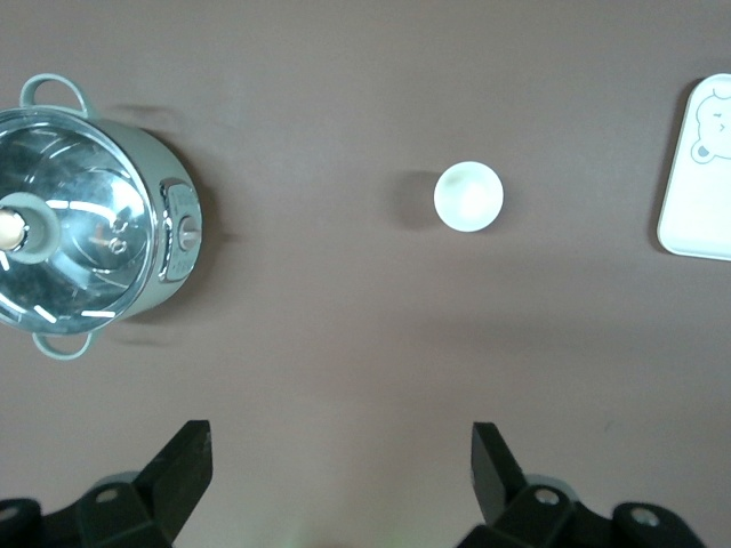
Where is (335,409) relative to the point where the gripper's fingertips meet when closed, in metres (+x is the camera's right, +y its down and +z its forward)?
(-0.038, 0.125, 0.471)

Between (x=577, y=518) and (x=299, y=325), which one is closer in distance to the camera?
(x=577, y=518)

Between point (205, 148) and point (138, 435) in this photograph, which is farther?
point (138, 435)

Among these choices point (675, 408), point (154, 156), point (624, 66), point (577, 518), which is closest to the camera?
point (577, 518)

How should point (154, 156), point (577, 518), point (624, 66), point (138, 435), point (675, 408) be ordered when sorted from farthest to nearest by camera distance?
point (138, 435) > point (675, 408) > point (624, 66) > point (154, 156) > point (577, 518)

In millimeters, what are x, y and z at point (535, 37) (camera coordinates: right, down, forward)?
(204, -298, 541)

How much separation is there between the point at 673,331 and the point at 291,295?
52.3 centimetres

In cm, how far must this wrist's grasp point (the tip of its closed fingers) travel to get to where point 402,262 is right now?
44.2

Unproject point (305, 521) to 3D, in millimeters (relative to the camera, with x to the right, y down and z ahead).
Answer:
(-97, 368, 668)

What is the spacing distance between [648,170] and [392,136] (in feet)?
1.08

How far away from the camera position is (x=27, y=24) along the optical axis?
22.05 inches

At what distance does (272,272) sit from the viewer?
604 mm

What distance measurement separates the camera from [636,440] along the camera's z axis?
0.62 meters

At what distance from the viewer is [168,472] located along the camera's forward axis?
0.12 metres

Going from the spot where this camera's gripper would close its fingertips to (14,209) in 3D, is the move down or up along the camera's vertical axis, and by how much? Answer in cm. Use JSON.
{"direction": "up", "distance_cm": 12.8}

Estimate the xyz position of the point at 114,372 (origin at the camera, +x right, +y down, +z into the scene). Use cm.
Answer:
(-36.9, 13.6, 63.8)

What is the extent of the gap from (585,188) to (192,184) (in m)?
0.50

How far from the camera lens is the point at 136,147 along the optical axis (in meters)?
0.48

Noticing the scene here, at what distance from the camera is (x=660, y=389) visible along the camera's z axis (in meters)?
0.61

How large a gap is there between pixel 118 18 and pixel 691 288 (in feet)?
2.70

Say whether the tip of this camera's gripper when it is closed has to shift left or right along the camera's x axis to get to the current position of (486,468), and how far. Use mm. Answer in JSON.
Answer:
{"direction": "right", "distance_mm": 45}

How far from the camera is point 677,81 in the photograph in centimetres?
54.3

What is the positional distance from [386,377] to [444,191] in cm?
27.3

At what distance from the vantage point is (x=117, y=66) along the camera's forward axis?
1.850ft

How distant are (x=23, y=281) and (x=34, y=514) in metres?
0.49

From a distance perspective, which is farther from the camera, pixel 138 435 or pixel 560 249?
pixel 138 435

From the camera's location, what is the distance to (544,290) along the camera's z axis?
0.59m
